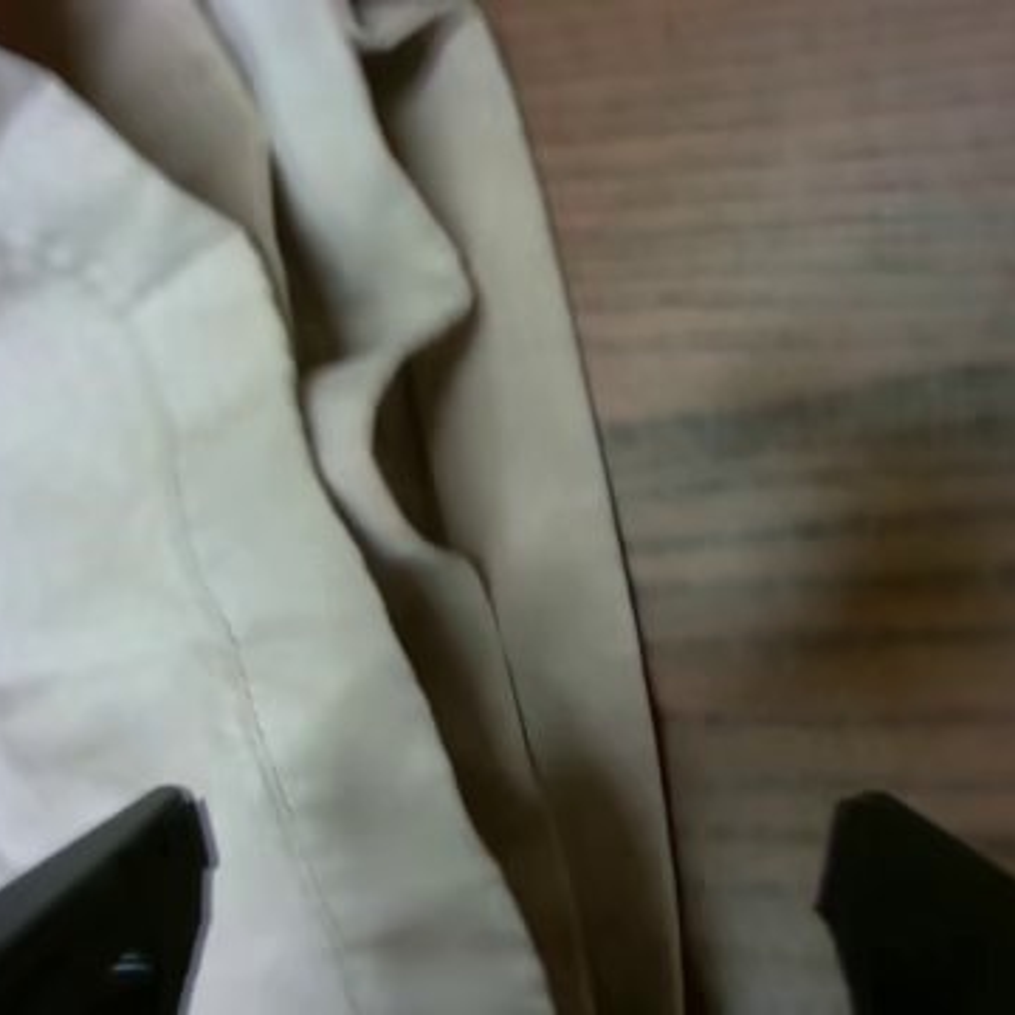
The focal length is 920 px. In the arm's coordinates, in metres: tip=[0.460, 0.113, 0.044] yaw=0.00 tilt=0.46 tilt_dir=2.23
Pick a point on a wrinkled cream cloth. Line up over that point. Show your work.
Wrinkled cream cloth: at (1, 587)
Spot straight below the gripper: (610, 704)
Error right in the image ≈ -0.116 m
Error up in the image ≈ 0.013 m
Image right, in the arm's axes = (cos(yaw), sin(yaw)) = (cos(0.00), sin(0.00)) = (1.000, 0.000)
Image up, in the arm's axes = (-sin(yaw), cos(yaw)) = (0.000, 1.000)
Move = error right × image right + error up × image up = -0.116 × (1.000, 0.000) + 0.013 × (0.000, 1.000) = (-0.116, 0.013) m
Goal = tip + move = (0.460, 0.113) + (-0.116, 0.013) = (0.344, 0.126) m
Distance to move = √((-0.116)² + 0.013²) = 0.117 m
Already lined up (within 0.02 m)? 0.117 ≥ 0.02, so no
